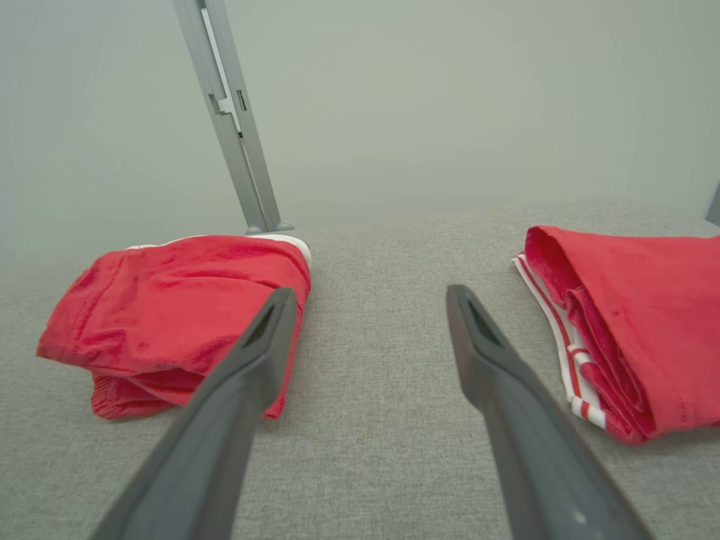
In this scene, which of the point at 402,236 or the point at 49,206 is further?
the point at 49,206

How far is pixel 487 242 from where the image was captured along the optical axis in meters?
0.37

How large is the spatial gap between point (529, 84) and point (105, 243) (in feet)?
3.02

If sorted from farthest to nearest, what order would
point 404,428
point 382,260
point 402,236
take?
point 402,236 > point 382,260 > point 404,428

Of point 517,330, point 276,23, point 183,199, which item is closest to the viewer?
point 517,330

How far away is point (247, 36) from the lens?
0.62 m

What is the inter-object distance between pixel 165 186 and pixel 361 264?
23.17 inches

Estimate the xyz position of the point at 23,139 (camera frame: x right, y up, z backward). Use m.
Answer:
(-0.661, 0.257, -0.702)

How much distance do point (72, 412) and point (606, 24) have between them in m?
0.87

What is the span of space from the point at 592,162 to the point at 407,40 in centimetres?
43.3

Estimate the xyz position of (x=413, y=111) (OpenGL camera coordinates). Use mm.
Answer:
(96, 289, -680)

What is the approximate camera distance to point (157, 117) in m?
0.69

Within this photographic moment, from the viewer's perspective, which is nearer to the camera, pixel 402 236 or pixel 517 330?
pixel 517 330

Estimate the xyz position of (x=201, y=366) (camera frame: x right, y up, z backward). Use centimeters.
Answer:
(-8.5, -5.2, -20.1)

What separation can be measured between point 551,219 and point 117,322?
0.41m

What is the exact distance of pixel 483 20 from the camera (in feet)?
1.99

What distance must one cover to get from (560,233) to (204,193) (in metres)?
0.69

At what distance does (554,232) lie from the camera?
26.8 centimetres

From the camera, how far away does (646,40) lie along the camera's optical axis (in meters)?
0.62

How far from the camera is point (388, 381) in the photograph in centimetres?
23.6

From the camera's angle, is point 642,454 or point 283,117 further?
point 283,117

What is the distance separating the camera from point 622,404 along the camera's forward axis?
0.19 meters

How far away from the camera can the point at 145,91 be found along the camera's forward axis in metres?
0.66
